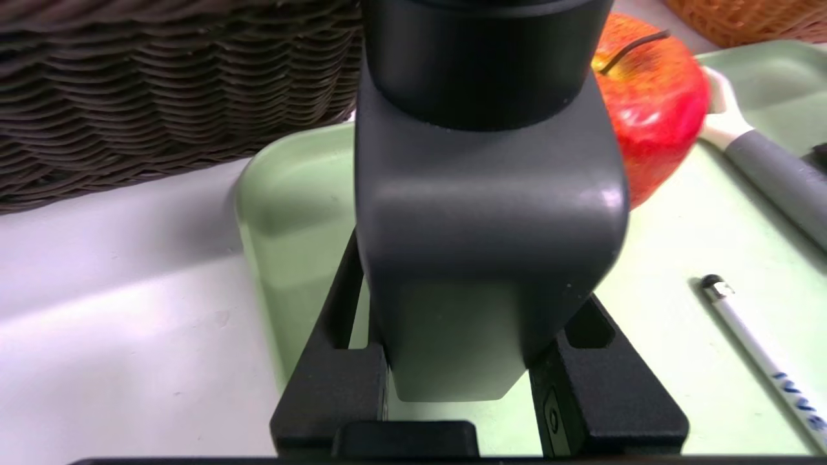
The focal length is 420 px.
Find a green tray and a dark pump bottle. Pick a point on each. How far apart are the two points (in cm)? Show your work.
Green tray: pixel (707, 228), depth ≈ 19.3 cm
Dark pump bottle: pixel (492, 191), depth ≈ 5.3 cm
Gap across the image ≈ 12.9 cm
Depth gap = 19.3 − 5.3 = 14.0 cm
Straight-line distance = √(gap across the image² + depth gap²) = √(12.9² + 14.0²) = 19.0 cm
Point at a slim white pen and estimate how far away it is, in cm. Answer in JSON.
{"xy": [756, 341], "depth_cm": 16.0}
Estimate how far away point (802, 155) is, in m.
0.227
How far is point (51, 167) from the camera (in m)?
0.147
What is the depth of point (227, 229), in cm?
16.7
